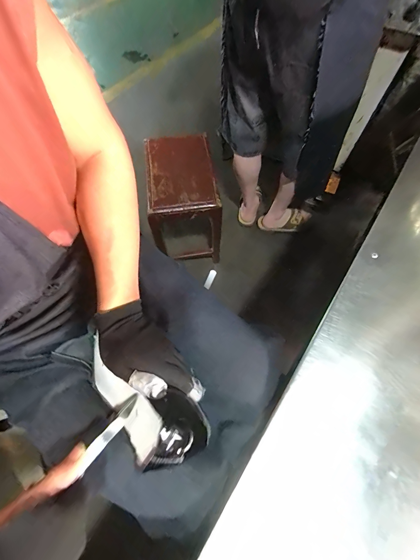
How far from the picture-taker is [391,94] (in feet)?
3.52

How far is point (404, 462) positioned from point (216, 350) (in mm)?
248

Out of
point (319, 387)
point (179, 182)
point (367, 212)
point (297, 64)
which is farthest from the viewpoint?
point (367, 212)

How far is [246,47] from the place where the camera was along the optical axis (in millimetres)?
666

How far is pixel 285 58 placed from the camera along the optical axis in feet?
2.06

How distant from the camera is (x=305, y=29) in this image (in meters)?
0.56

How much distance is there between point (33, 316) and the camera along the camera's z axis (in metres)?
0.39

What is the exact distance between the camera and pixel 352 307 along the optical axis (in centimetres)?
38.2

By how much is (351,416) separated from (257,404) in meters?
0.11

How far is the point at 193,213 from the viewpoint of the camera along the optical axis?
2.996ft

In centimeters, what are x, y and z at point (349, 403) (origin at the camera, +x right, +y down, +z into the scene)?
(17.2, 15.2, 32.8)

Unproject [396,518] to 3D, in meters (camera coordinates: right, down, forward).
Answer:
(0.196, 0.251, 0.279)

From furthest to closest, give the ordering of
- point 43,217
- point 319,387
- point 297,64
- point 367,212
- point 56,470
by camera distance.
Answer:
point 367,212 → point 297,64 → point 319,387 → point 43,217 → point 56,470

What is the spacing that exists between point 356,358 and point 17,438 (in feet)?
1.98

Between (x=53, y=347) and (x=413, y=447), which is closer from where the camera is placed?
(x=413, y=447)

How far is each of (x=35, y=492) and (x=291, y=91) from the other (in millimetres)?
892

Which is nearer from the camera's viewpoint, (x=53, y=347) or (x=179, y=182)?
(x=53, y=347)

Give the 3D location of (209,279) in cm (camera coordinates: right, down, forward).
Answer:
(-0.1, -0.1, 48.5)

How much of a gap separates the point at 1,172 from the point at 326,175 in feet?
3.97

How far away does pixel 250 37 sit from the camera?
2.075ft

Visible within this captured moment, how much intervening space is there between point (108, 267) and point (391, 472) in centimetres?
40.6

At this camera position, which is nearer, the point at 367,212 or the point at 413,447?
the point at 413,447

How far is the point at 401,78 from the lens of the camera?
1.00m
